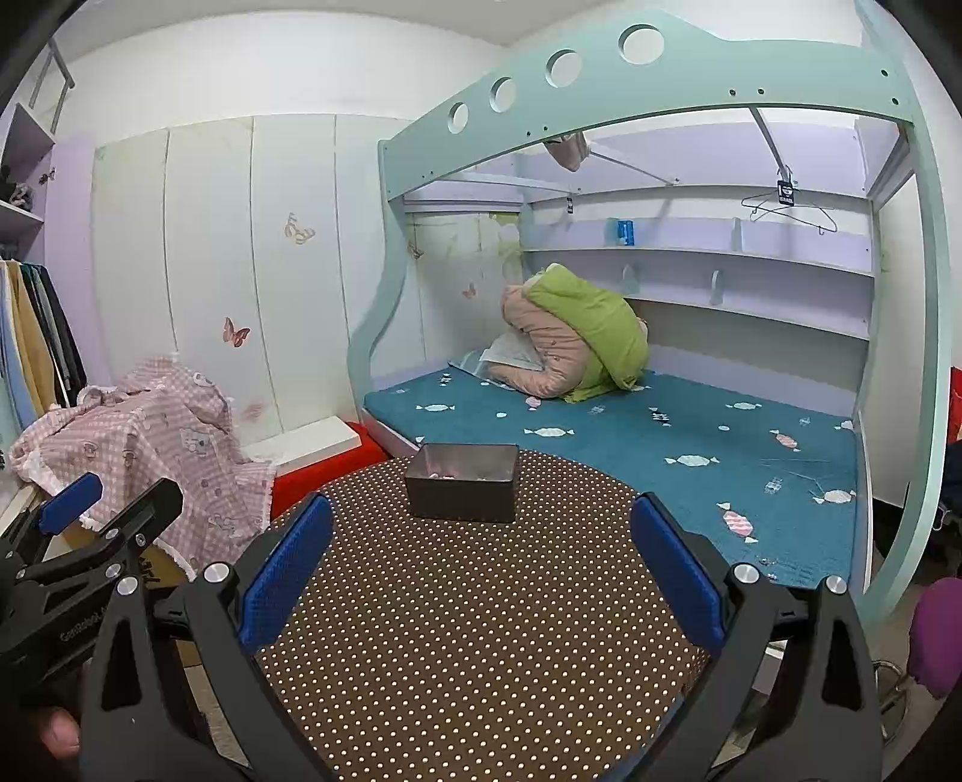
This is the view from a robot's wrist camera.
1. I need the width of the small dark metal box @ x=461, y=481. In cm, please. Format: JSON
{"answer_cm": 14.3}
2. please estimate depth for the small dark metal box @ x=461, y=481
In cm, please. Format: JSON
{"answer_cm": 45.1}
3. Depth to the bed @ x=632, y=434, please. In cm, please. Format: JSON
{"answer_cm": 120.1}
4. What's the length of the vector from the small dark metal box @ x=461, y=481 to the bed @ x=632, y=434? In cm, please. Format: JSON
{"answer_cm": 92.8}
